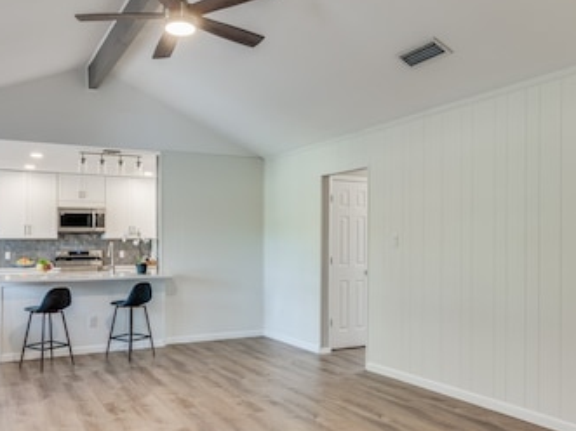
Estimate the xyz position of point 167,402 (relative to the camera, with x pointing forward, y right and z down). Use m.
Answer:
(4.06, -1.00, 1.55)

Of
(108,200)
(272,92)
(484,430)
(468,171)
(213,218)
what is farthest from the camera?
(108,200)

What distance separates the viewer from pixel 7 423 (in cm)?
342

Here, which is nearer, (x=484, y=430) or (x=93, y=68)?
(x=484, y=430)

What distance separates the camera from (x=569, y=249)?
3.78 metres

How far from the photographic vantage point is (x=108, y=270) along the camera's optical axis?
26.3ft

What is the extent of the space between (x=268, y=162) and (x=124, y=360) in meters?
3.31

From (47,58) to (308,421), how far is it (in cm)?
416

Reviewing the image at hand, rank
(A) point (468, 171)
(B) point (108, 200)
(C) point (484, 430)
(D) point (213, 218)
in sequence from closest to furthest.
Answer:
(C) point (484, 430) → (A) point (468, 171) → (D) point (213, 218) → (B) point (108, 200)

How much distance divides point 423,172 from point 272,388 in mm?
2403

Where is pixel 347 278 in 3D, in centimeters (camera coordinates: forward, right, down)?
(637, 69, 79)

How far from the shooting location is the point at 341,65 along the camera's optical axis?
15.0 feet

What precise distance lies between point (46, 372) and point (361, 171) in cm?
403

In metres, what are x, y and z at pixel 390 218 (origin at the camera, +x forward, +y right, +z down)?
(5.26, 0.98, 0.05)

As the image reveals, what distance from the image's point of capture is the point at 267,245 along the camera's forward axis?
7133 millimetres

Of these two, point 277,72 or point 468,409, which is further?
point 277,72

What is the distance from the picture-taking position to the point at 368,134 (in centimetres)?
555

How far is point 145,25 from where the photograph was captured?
14.7ft

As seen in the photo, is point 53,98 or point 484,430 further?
point 53,98

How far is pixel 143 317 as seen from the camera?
244 inches

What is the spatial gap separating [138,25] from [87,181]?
14.1 ft

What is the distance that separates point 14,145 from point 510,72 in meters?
5.06

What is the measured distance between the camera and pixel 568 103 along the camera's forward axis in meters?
3.87
